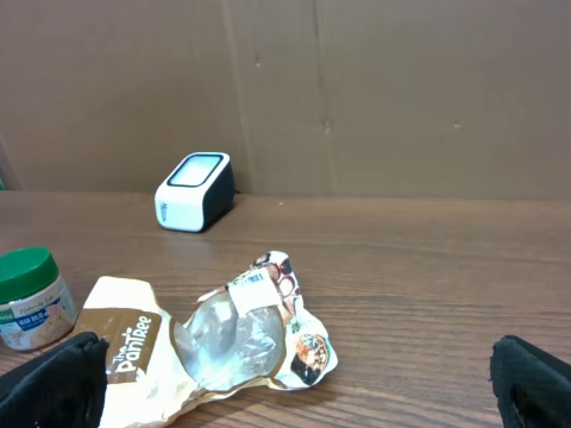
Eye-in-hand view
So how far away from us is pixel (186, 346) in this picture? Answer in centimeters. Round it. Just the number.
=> 34
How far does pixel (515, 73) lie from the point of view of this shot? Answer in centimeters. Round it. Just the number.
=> 48
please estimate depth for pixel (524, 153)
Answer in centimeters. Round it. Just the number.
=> 52
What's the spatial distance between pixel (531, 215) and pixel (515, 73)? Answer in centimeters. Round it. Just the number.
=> 19
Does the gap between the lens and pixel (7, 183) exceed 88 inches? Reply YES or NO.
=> NO
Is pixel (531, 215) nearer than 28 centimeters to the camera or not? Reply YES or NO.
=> NO
